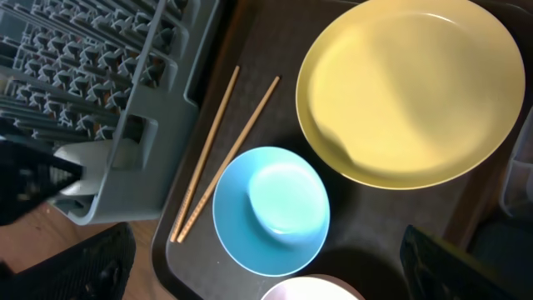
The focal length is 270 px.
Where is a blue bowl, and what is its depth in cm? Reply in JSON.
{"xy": [271, 204], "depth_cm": 30.2}
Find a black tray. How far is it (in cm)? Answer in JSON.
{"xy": [278, 25], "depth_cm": 32.5}
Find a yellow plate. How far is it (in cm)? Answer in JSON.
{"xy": [411, 86], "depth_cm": 25.7}
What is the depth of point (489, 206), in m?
0.221
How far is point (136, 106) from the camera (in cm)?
28.3
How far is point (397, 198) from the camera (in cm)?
25.2
